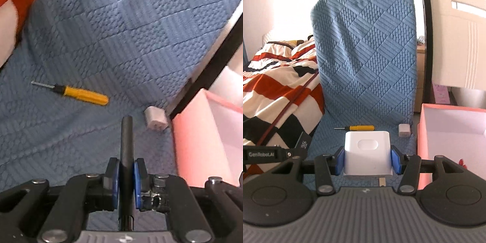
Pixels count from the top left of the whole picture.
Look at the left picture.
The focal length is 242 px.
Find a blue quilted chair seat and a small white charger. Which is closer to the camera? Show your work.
Blue quilted chair seat: pixel (49, 137), depth: about 38.4 cm
Small white charger: pixel (155, 119), depth: about 51.9 cm
Compare the depths: 38.4 < 51.9
Closer to the camera: blue quilted chair seat
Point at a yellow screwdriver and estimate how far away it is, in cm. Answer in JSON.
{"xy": [80, 93], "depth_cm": 47.8}
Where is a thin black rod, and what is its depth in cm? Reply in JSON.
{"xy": [127, 144], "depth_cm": 14.8}
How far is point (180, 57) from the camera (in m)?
0.479
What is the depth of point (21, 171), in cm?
31.8
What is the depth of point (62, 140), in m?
0.392
